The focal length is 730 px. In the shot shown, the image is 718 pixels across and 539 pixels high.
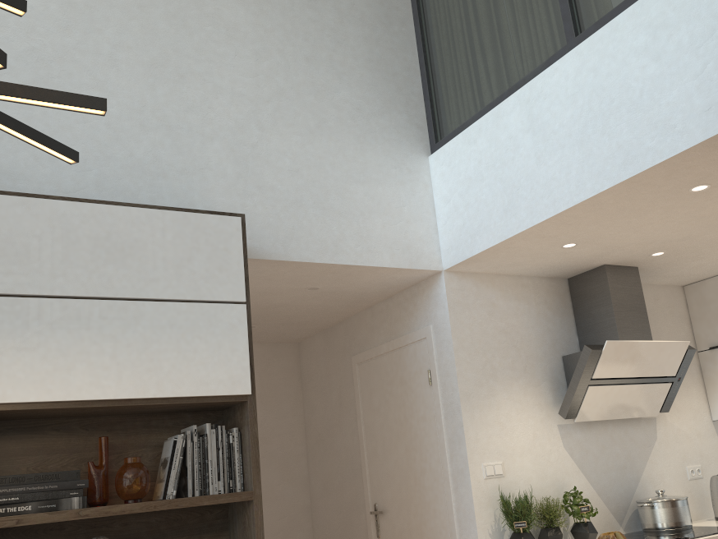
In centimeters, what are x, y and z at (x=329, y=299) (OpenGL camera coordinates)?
(-18, -19, -449)

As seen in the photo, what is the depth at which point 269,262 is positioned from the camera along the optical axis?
11.9 ft

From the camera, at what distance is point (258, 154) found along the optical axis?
3740 mm

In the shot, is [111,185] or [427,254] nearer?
[111,185]

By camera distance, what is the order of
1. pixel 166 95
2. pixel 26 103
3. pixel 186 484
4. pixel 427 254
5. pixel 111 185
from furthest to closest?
pixel 427 254 > pixel 166 95 > pixel 111 185 > pixel 186 484 > pixel 26 103

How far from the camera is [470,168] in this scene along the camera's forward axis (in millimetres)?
3938

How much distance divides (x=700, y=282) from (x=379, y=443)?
2480 mm

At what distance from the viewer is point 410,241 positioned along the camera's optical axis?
4.05 meters

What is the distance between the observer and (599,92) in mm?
3165

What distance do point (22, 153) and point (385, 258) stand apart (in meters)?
1.82

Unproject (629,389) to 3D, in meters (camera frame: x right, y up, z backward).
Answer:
(1.60, -0.71, -4.26)

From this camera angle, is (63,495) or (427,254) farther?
(427,254)

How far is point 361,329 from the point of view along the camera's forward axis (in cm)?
489

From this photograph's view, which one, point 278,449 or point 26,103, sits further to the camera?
point 278,449

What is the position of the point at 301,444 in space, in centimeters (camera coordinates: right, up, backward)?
(-44, -133, -553)

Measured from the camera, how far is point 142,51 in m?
3.59

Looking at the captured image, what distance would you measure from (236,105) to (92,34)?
2.41 ft

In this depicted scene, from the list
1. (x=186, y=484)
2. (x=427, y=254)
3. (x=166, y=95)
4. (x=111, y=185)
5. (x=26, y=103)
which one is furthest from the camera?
(x=427, y=254)

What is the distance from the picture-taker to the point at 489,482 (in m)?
3.84

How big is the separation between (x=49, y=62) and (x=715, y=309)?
169 inches

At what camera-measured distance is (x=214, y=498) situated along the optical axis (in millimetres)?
2809

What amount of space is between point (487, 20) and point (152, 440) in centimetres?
274

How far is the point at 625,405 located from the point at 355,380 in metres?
1.73
